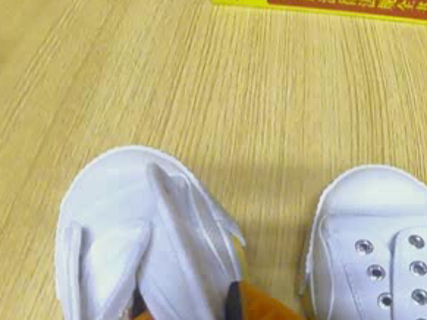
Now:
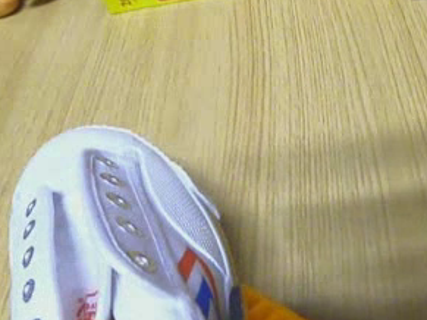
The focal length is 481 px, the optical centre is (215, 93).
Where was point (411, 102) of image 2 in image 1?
out of view
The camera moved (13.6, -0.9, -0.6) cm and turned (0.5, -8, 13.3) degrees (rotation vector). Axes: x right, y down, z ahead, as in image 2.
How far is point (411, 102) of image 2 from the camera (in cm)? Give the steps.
Same point in image 1: out of view, so can't triangulate
Depth by eye ≈ 28.4 cm
